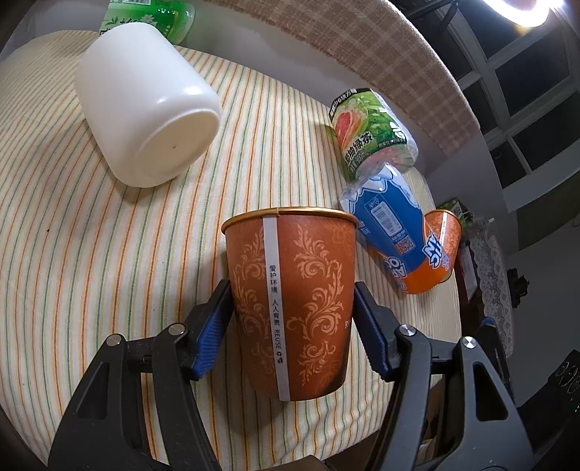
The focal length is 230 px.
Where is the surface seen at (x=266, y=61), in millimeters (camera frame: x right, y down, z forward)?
(-34, -252, 257)

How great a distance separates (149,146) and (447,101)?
0.474 meters

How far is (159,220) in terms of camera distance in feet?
0.390

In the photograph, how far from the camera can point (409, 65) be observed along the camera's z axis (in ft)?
0.816

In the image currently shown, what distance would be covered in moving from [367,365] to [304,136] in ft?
0.780

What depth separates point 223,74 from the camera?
0.199 meters

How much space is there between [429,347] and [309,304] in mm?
49

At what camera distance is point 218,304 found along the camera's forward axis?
94 mm

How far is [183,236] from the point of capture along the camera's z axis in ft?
0.410

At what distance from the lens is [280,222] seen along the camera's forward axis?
8.5 cm

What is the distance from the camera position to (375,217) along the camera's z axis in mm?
180

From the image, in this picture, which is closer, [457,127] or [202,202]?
[202,202]

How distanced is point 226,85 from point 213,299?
21.4 centimetres

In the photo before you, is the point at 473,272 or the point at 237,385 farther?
the point at 473,272

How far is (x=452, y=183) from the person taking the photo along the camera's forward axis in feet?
1.862

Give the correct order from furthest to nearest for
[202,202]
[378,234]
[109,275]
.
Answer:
[378,234] > [202,202] > [109,275]

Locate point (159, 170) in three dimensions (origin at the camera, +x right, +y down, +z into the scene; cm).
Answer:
(-7.0, -3.4, 10.3)

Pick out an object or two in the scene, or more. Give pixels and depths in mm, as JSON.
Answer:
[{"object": "white jar", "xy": [146, 109], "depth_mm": 69}, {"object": "orange patterned paper cup", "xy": [290, 300], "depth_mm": 85}]
